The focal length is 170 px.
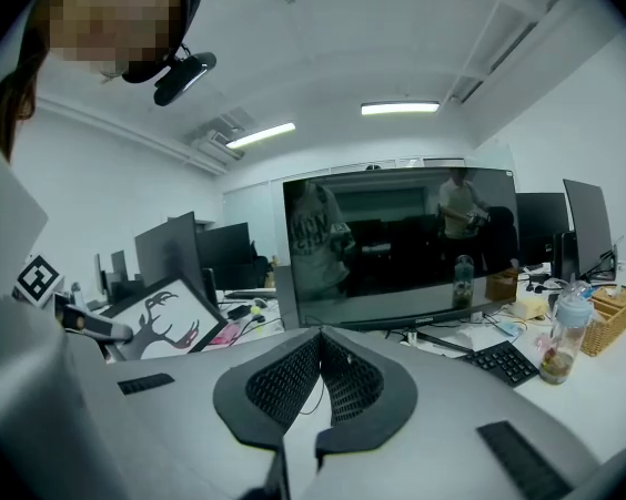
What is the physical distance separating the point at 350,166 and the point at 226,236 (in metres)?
2.73

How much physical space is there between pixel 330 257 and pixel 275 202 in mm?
3177

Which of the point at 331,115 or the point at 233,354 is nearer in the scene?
the point at 233,354

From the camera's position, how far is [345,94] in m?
2.36

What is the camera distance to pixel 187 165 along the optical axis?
2.90 m

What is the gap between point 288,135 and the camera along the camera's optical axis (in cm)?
307.7

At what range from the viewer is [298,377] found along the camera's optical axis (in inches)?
3.12

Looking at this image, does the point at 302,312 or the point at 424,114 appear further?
the point at 424,114

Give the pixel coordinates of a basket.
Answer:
[607, 320]

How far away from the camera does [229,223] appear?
3613 millimetres

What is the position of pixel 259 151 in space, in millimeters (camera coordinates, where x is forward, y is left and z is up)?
(3280, 1190, 2162)

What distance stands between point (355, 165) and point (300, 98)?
5.306 feet

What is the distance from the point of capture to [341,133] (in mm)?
2831

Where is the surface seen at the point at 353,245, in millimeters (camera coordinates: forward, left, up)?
(356, -88, 9)

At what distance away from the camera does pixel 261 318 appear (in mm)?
626

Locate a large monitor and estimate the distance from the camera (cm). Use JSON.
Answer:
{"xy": [402, 246], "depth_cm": 33.6}

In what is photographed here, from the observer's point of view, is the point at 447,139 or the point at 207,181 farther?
the point at 207,181

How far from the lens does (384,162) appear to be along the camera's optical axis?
8.903 ft

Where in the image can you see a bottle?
[557, 346]

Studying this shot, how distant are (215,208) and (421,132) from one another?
4.74 metres
